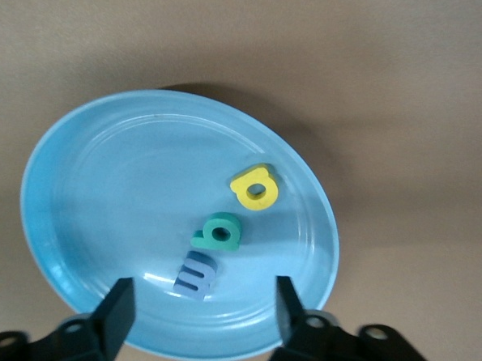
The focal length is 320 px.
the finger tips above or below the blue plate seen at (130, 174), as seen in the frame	below
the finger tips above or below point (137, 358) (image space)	above
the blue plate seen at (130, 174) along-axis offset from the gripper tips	0.038m
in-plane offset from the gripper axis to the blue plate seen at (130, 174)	left 0.050m, then up 0.057m
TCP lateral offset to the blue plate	left 0.050m
